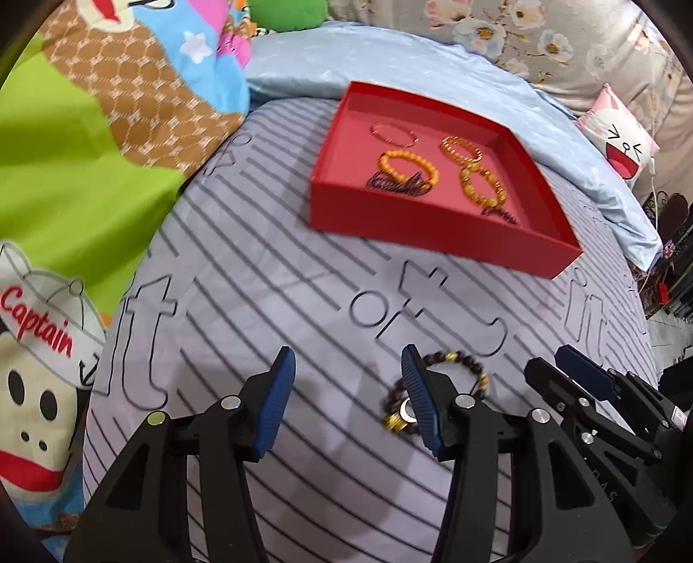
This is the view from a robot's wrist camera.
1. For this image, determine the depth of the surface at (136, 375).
12.6 centimetres
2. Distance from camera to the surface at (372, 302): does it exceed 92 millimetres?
yes
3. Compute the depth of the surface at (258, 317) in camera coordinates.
16.2 centimetres
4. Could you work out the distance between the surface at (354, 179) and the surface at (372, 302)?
12.5 centimetres
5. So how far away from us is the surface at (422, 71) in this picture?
41.0 centimetres
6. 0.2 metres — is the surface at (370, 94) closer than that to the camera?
no
